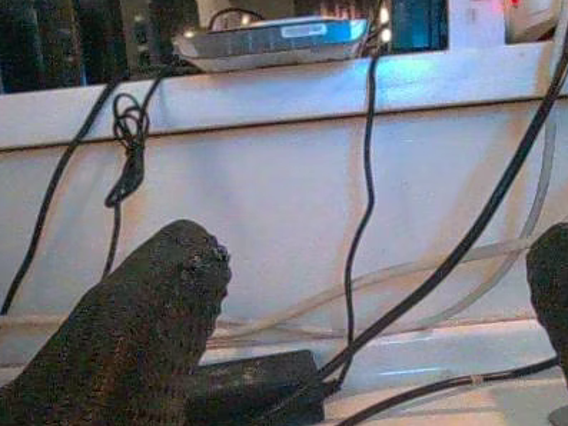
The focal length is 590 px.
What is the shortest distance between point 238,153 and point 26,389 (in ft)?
1.155

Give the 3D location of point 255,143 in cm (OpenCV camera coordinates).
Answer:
(-1.9, -4.9, 41.1)

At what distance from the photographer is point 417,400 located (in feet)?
1.280

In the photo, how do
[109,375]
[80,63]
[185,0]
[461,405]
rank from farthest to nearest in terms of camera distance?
[185,0]
[80,63]
[461,405]
[109,375]

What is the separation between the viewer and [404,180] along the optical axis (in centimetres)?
40.2

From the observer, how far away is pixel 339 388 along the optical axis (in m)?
0.397

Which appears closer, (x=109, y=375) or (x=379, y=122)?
(x=109, y=375)

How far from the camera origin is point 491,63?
14.73 inches

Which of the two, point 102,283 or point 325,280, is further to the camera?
point 325,280

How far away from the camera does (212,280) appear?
0.102 m

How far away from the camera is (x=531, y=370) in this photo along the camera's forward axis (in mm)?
399

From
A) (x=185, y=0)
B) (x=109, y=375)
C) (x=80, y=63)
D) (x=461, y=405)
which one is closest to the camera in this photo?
(x=109, y=375)

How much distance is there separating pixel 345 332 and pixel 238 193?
0.406 ft

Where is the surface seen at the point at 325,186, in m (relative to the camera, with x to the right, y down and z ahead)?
(0.030, -0.019, 0.408)

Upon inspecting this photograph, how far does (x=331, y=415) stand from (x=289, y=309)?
7.6 cm

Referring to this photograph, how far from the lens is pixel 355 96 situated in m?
0.385

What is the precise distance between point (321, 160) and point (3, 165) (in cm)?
22.6

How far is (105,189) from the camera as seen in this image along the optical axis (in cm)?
42.2

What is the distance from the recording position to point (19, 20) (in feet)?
1.594

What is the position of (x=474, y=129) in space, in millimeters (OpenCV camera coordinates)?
(132, -58, 395)

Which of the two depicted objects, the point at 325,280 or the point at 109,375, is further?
the point at 325,280

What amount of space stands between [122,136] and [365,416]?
9.23 inches

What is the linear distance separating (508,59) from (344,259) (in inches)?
6.87
